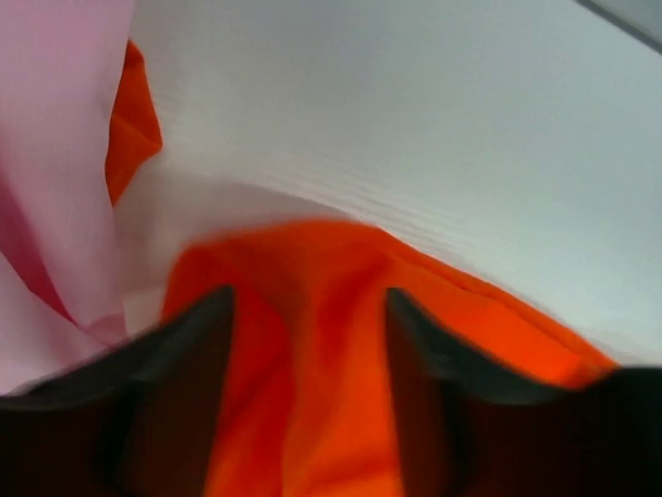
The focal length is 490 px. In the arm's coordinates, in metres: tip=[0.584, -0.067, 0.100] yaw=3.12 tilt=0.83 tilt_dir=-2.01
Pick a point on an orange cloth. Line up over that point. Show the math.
Orange cloth: pixel (135, 138)
Where the gripper would land: (250, 260)
Offset right in the image: about -0.043 m
Offset up in the image: about 0.049 m
Image right, in the arm's axes = (cos(yaw), sin(yaw)) = (cos(3.12), sin(3.12)) = (-1.000, 0.022)
Image up, in the arm's axes = (-sin(yaw), cos(yaw)) = (-0.022, -1.000)
Move = offset right * image right + offset up * image up = -0.043 * (-1.000, 0.022) + 0.049 * (-0.022, -1.000) = (0.042, -0.050) m
New position = tip + move = (0.584, -0.067) + (0.042, -0.050) = (0.626, -0.117) m
Length of the move = sqrt(0.042^2 + (-0.050)^2) = 0.065 m
Lined up already (within 0.02 m)? 0.065 >= 0.02, so no
